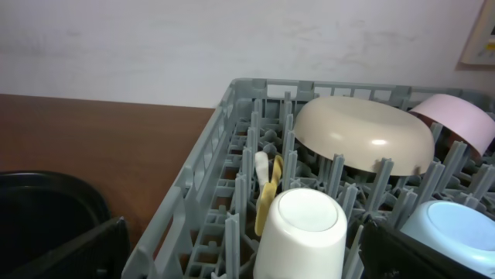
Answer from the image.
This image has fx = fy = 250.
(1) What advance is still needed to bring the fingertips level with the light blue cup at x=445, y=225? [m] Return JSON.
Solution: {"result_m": 0.066}
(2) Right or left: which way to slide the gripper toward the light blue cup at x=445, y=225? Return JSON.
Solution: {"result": "right"}
